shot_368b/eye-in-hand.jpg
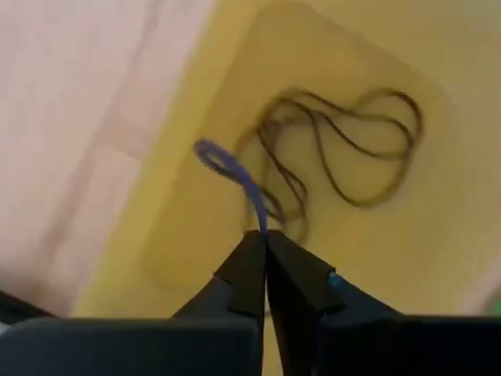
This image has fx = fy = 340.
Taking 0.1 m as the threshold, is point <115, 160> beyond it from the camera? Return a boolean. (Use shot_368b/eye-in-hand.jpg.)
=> True
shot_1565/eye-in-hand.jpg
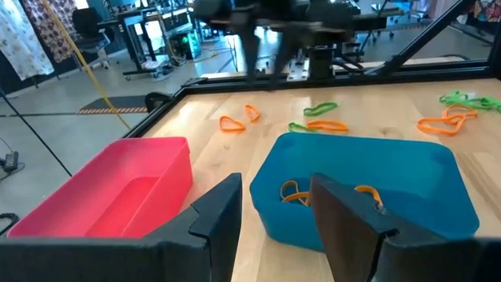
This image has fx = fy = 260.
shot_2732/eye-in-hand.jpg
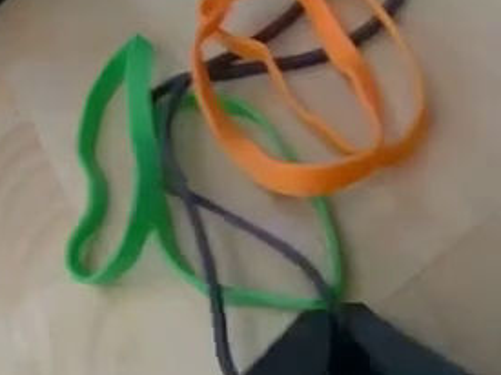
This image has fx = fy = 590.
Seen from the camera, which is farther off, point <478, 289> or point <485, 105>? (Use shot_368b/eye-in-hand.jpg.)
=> Point <478, 289> is further.
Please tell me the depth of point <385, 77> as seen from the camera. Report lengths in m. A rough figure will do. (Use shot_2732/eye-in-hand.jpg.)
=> It's roughly 0.12 m from the lens.
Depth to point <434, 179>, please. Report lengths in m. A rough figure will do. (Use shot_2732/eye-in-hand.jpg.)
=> Point <434, 179> sits about 0.11 m away.
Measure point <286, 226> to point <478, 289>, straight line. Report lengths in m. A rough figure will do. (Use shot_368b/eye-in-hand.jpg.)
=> Approximately 0.12 m.
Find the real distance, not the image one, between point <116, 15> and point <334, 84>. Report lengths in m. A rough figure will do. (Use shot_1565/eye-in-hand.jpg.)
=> Roughly 4.29 m in a straight line.
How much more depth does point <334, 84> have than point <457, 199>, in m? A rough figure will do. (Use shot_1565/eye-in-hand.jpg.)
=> About 0.40 m.
